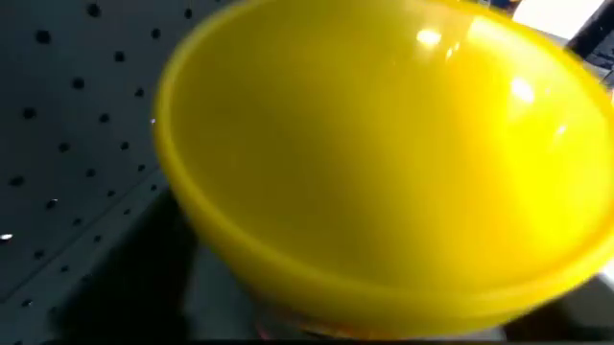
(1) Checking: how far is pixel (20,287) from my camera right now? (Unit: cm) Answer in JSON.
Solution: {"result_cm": 19.1}
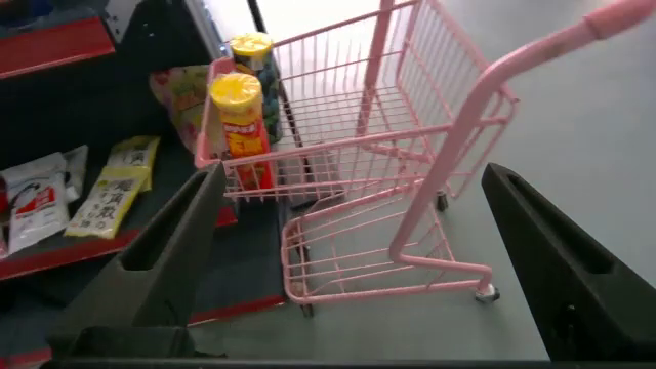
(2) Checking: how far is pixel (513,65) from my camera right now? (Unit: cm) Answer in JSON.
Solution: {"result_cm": 37.4}
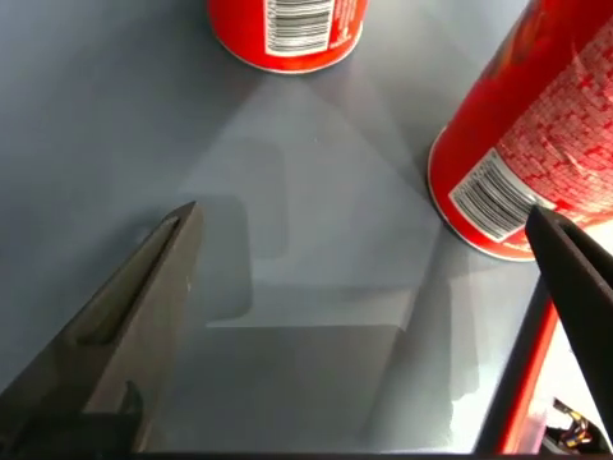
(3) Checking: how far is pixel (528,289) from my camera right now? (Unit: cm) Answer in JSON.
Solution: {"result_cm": 14.9}
